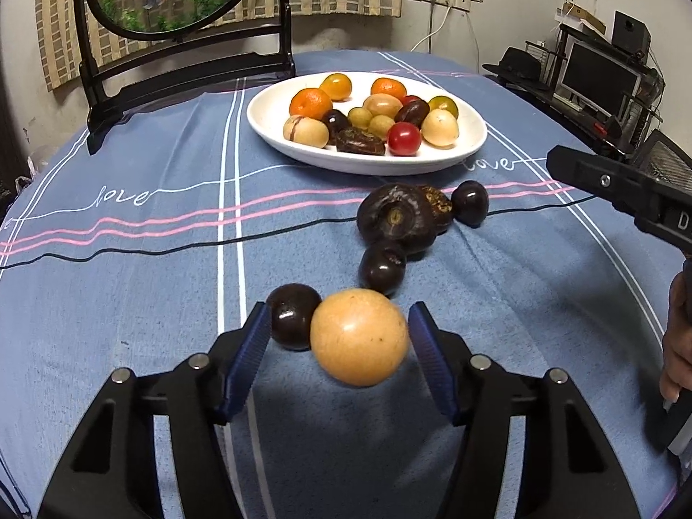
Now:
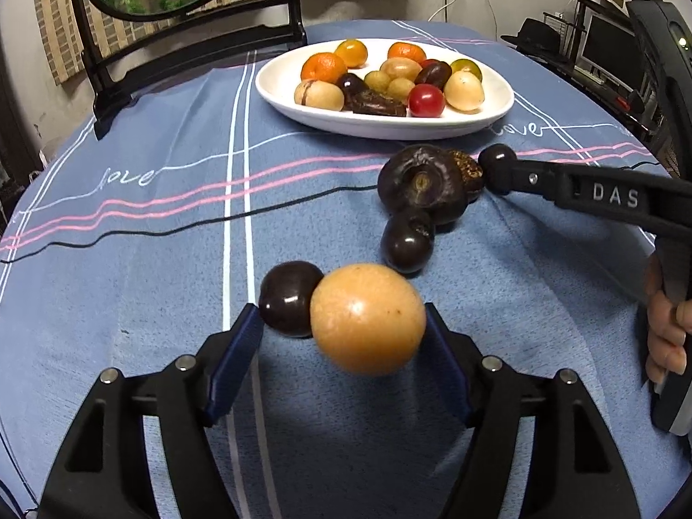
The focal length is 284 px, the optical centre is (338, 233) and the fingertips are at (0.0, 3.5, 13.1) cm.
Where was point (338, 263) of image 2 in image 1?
[321, 287]
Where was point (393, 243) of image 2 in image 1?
[369, 270]
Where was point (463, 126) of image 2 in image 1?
[436, 163]
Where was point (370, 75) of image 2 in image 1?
[353, 111]
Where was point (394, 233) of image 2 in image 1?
[370, 261]
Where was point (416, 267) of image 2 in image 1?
[389, 290]
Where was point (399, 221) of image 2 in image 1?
[375, 251]
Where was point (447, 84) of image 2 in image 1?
[425, 122]
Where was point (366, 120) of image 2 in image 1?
[348, 158]
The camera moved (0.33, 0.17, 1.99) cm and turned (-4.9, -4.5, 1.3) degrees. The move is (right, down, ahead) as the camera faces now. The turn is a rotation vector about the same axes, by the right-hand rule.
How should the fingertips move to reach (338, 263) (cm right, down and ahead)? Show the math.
Match in image 1: (321, 287)
Lens distortion: small
Corrected for the turn = (321, 287) rotated by (4.9, 4.5, -1.3) degrees = (344, 262)
Parallax in x = 344 - 338 = 6 px, too small to triangulate
Depth by eye ≈ 14.3 cm
Right of the camera = (x - centre x) · depth / focal length = (338 - 338) · 14.3 / 284 = 0.0 cm
Down from the camera = (y - centre y) · depth / focal length = (263 - 233) · 14.3 / 284 = 1.5 cm
Offset = (right, down, depth) - fingertips = (0.0, 1.5, 14.3) - (0.0, 3.5, 13.1) = (0.0, -2.0, 1.2) cm
Between the fingers? no
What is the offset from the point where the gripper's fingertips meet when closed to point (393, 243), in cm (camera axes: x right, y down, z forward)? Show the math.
Match in image 1: (369, 270)
Lens distortion: small
Corrected for the turn = (369, 270) rotated by (4.9, 4.5, -1.3) degrees = (392, 245)
Parallax in y = 245 - 243 = 2 px, too small to triangulate
Depth by eye ≈ 12.5 cm
Right of the camera = (x - centre x) · depth / focal length = (393 - 338) · 12.5 / 284 = 2.4 cm
Down from the camera = (y - centre y) · depth / focal length = (243 - 233) · 12.5 / 284 = 0.4 cm
Offset = (right, down, depth) - fingertips = (2.4, 0.4, 12.5) - (0.0, 3.5, 13.1) = (2.4, -3.1, -0.6) cm
Between the fingers? no
